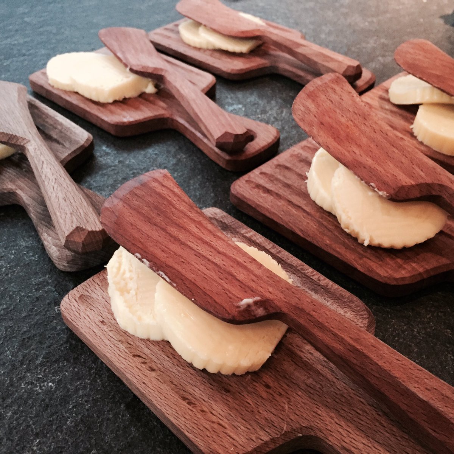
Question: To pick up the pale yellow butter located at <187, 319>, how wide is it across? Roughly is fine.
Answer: 0.04 m

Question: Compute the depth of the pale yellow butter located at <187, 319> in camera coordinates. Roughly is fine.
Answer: 0.22 m

